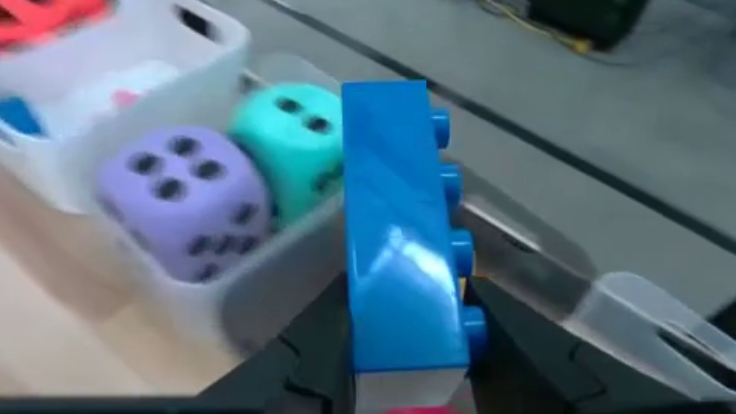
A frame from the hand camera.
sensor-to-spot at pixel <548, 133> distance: 201 centimeters.
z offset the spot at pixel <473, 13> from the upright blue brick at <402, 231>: 252 centimeters.
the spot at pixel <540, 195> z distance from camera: 176 centimeters.
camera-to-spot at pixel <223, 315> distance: 25 centimeters.
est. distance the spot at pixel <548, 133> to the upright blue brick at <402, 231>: 207 centimeters.
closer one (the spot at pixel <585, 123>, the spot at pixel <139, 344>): The spot at pixel <139, 344>.
